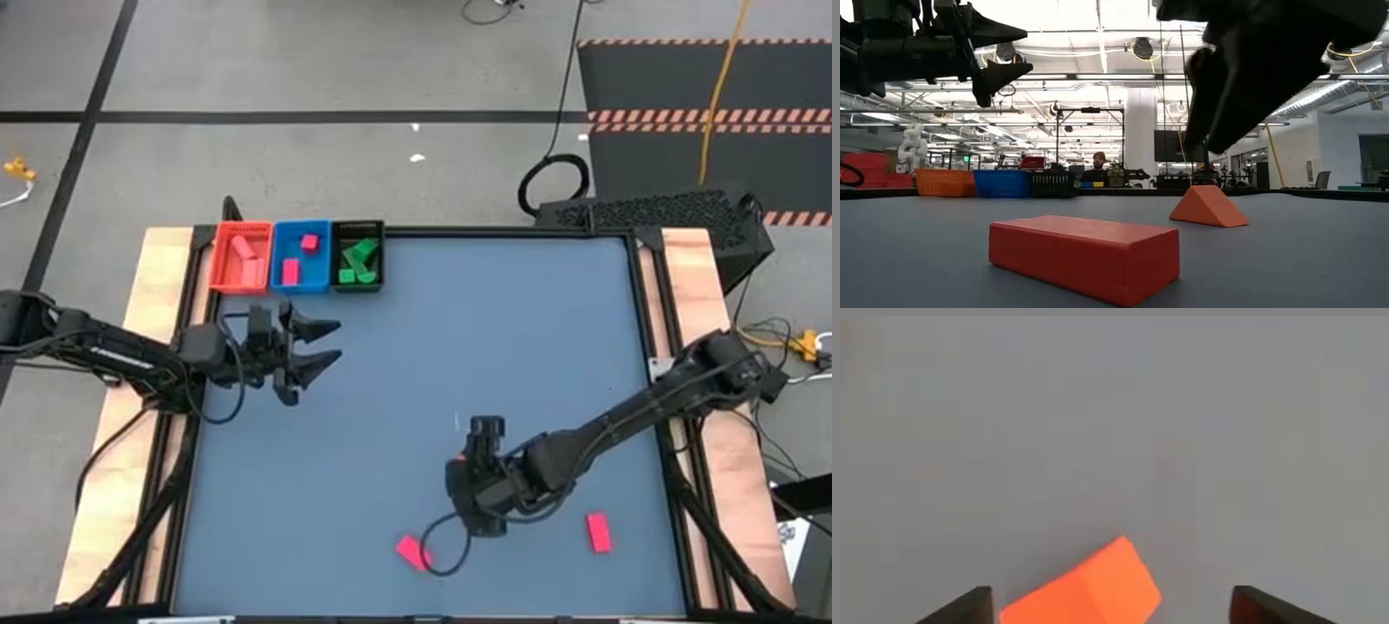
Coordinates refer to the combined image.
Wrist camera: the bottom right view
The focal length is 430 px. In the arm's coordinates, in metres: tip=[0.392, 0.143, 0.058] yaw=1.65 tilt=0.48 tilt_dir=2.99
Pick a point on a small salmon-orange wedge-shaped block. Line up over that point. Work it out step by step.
Small salmon-orange wedge-shaped block: pixel (1081, 611)
Where the gripper would land: (1092, 597)
Gap right in the image ~ -0.003 m
Gap up in the image ~ -0.005 m
Image right, in the arm's axes = (cos(yaw), sin(yaw)) = (cos(1.65), sin(1.65)) = (-0.079, 0.997)
Image up, in the arm's axes = (-sin(yaw), cos(yaw)) = (-0.997, -0.079)
Move = gap right * image right + gap up * image up = -0.003 * (-0.079, 0.997) + (-0.005) * (-0.997, -0.079) = (0.005, -0.003) m
New position = tip + move = (0.392, 0.143) + (0.005, -0.003) = (0.397, 0.140) m
Distance to move = sqrt(0.005**2 + (-0.003)**2) = 0.006 m
Lined up before moving (within 0.02 m)? 0.006 < 0.02, so yes
